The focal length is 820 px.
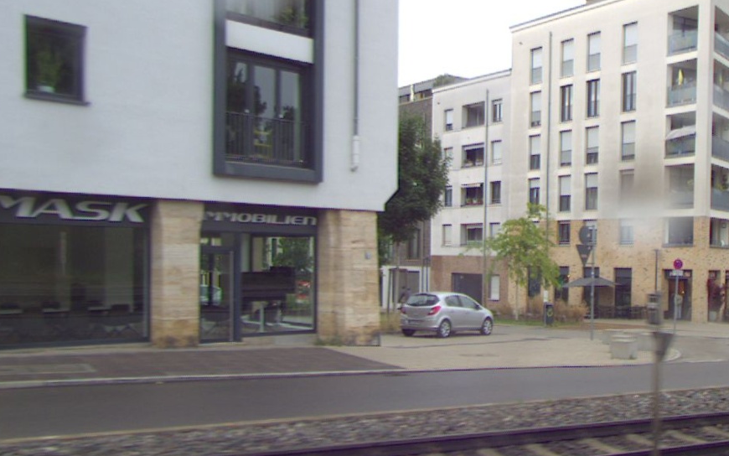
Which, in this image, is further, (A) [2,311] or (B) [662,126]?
(B) [662,126]

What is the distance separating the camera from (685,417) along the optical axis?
9835mm

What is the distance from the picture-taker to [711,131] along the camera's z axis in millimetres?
46094

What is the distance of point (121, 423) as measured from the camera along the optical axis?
964 cm

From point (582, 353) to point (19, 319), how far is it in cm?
1244

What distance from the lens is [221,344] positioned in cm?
1874

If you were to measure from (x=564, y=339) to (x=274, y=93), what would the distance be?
10.4m

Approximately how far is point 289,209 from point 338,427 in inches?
479

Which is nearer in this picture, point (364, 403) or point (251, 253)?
point (364, 403)

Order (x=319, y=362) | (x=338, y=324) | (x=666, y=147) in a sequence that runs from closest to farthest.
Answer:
1. (x=319, y=362)
2. (x=338, y=324)
3. (x=666, y=147)

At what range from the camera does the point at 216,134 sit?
19.2 m

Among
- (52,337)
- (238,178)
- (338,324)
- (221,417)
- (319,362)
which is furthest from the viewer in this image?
(338,324)

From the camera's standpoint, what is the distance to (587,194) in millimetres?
52146

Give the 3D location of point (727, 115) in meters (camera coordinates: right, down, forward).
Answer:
(22.13, -6.73, 48.36)

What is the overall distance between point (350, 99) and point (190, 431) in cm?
1371

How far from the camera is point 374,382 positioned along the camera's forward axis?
13.2 metres

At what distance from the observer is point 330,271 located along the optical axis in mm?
21245

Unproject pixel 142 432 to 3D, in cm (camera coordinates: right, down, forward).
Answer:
(-224, 202, 874)

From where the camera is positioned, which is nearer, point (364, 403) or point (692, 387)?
point (364, 403)

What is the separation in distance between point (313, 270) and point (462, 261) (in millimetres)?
42260

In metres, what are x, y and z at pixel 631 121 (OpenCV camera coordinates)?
(16.20, -6.30, 48.97)

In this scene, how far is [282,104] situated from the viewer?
24.2 metres

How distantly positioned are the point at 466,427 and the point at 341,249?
505 inches
